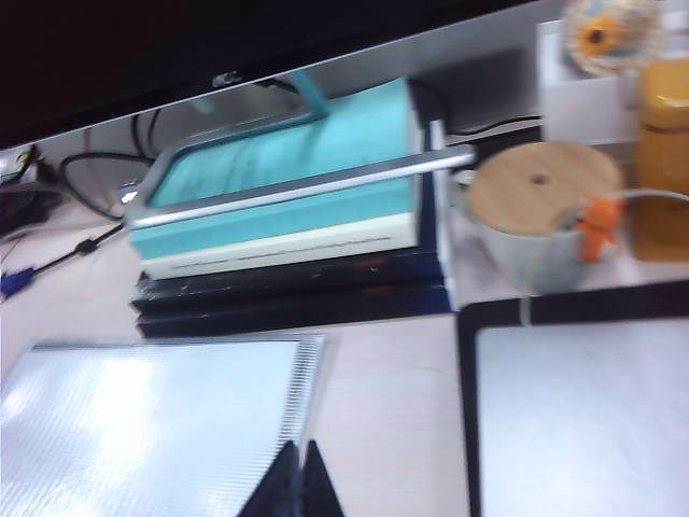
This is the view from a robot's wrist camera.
> How far are the gripper fingertips from the lidded mug @ [533, 214], in cm? No need to be exact.
28 centimeters
